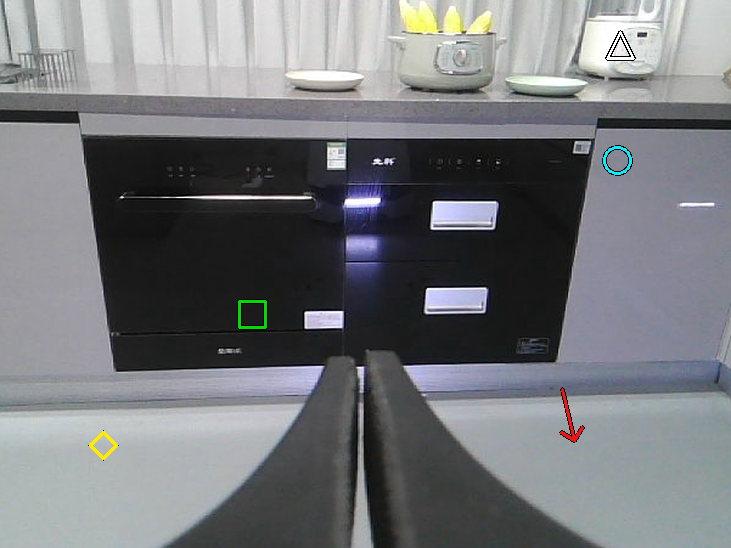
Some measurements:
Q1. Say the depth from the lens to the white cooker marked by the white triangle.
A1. The white cooker marked by the white triangle sits about 1.7 m away.

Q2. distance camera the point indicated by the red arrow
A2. Close to 1.5 m.

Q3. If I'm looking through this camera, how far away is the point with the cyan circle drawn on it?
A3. I'd say 1.4 m.

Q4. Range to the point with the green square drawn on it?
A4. Depth: 1.5 m.

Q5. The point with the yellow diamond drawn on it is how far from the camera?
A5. Around 1.5 m.

